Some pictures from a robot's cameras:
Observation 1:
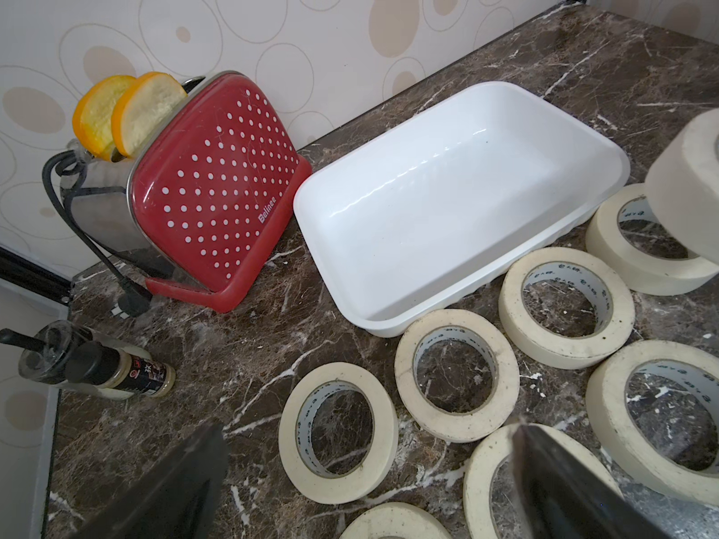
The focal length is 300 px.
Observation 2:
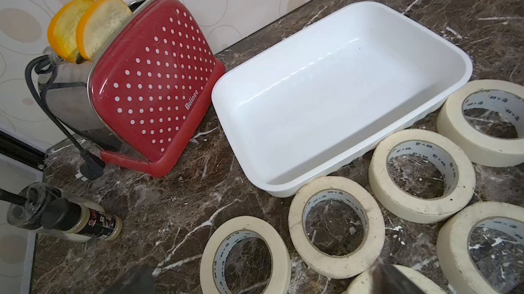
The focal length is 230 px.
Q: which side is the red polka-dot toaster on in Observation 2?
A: left
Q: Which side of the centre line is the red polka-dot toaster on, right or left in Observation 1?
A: left
